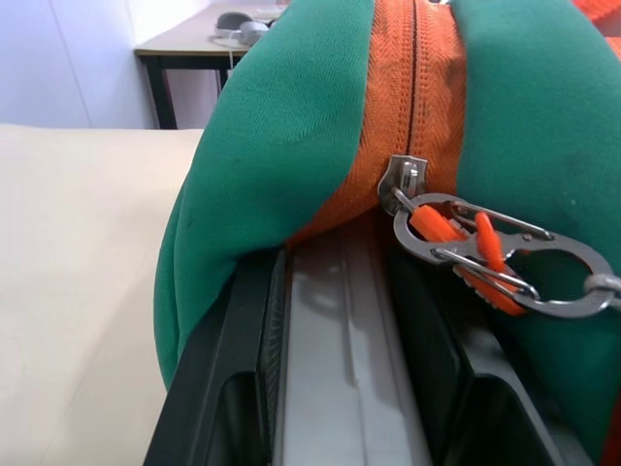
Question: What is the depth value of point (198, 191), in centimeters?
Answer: 7.4 centimeters

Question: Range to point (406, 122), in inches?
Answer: 3.1 inches

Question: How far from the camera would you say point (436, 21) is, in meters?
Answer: 0.083 meters

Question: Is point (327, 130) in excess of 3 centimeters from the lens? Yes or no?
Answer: yes

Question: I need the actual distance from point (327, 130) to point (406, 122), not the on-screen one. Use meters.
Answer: 0.018 meters

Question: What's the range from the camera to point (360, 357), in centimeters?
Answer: 7.1 centimeters

